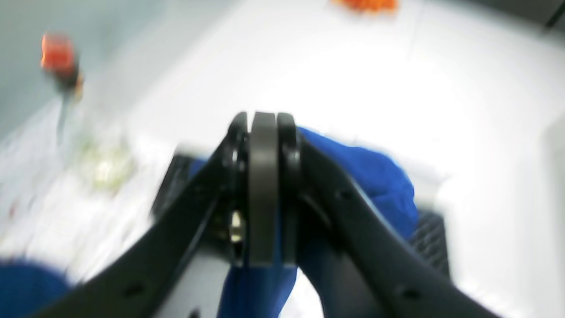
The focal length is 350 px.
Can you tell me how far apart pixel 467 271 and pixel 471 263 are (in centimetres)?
1.7

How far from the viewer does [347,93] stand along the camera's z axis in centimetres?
73.8

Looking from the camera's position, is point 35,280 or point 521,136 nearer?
point 35,280

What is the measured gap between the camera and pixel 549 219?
620mm

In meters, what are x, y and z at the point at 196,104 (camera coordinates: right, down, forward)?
(-0.160, -0.101, 0.647)

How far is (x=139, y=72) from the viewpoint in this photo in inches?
26.45

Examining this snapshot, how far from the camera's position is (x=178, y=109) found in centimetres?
63.2

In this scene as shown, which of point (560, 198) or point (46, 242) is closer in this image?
point (46, 242)

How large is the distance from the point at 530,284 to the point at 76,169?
703 mm

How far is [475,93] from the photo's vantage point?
81.6 cm

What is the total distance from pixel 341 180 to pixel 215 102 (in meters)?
0.596

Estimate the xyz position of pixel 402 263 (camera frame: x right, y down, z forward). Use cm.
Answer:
(2.2, 1.9, 6.4)

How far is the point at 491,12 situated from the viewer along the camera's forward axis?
1.126m

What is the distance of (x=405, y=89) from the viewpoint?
0.781m

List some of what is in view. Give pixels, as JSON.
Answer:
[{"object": "t-shirt", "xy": [250, 308]}]

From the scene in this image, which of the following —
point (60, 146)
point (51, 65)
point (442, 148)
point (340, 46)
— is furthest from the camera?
point (340, 46)

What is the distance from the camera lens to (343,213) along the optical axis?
7.7cm
